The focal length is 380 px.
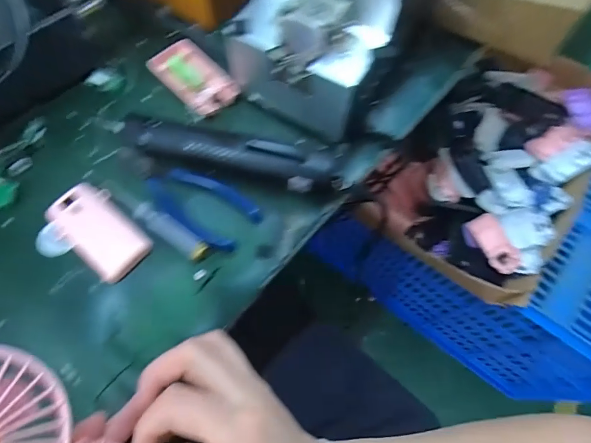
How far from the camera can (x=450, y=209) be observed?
657 mm

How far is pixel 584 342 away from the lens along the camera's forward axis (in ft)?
2.095

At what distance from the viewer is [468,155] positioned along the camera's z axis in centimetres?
69.2

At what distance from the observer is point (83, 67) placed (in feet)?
1.306

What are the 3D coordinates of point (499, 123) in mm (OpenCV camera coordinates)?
(380, -184, 741)

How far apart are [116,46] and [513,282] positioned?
0.666 metres

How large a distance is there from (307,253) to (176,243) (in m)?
0.705

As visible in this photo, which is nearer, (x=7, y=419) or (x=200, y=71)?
(x=7, y=419)

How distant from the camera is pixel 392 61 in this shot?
0.348 metres

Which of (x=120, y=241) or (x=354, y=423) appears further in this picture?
(x=354, y=423)

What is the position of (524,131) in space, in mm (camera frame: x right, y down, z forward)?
(421, -167, 737)

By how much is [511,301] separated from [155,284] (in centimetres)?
55.4

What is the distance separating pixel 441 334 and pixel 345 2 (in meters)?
0.869

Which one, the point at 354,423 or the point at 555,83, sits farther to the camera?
the point at 555,83

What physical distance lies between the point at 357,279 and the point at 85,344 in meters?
0.816

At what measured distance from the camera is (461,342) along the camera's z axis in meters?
0.937

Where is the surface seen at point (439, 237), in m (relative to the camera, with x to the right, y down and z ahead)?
(0.241, 0.027, 0.662)

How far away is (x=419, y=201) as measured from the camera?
26.56 inches

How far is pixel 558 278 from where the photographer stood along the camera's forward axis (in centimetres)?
67.1

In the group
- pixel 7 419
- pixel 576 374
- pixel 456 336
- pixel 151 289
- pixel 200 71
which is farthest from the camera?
pixel 456 336

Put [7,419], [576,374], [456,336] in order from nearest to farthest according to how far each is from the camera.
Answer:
[7,419] → [576,374] → [456,336]

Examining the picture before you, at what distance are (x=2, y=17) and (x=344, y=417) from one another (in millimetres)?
480

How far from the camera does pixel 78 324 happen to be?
0.302m
